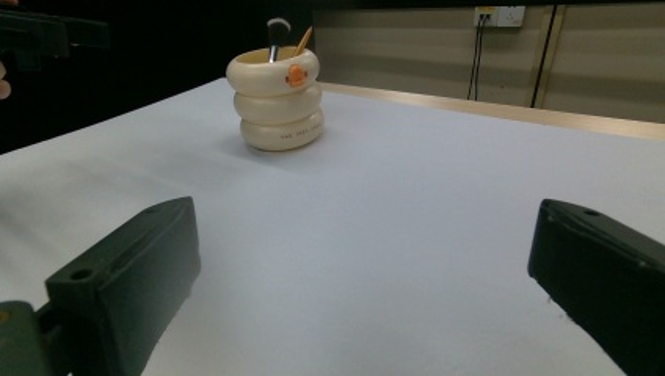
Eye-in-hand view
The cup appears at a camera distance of 0.344 metres.
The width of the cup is 0.094 metres.
